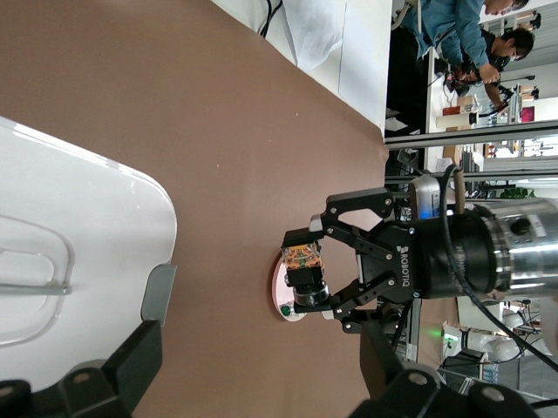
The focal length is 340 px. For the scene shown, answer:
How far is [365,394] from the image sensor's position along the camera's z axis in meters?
1.200

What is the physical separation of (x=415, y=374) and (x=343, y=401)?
111.1 cm

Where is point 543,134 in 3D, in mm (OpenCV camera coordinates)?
(742, -222, 948)

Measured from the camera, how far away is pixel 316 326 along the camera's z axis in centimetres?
90.8

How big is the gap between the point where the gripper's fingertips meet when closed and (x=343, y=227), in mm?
181

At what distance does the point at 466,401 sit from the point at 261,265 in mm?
632

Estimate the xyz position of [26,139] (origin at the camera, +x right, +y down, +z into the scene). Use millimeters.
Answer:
(-196, -56, 258)

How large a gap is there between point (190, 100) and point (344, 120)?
561mm

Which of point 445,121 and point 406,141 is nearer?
point 406,141

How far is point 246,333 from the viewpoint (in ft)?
2.258

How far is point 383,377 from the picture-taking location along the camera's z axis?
0.379 ft

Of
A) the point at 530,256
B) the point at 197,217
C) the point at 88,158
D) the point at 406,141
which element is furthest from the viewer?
the point at 406,141

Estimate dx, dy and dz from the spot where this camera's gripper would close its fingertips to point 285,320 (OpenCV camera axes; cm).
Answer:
(1.9, 19.1, 63.1)

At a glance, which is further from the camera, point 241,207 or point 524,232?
point 241,207

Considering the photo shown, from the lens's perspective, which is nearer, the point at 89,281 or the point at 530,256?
the point at 530,256

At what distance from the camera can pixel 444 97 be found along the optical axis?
201.0 centimetres

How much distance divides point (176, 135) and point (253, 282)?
331 mm

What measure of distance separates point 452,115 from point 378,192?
1.844 m

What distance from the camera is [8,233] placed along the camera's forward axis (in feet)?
0.824

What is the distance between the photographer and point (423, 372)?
0.105m

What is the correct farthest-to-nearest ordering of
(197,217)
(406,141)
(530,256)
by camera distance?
1. (406,141)
2. (197,217)
3. (530,256)

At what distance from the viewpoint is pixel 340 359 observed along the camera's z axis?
1034mm

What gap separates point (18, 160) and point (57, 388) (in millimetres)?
223

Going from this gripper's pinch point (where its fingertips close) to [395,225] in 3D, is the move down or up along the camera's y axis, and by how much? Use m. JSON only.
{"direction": "up", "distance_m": 0.050}

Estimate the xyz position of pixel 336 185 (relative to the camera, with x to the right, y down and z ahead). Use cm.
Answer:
(15.5, -7.7, 96.7)

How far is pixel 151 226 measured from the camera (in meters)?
0.343

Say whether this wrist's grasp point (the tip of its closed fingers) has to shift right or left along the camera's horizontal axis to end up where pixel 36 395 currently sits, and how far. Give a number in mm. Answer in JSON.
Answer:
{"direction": "left", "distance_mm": 66}
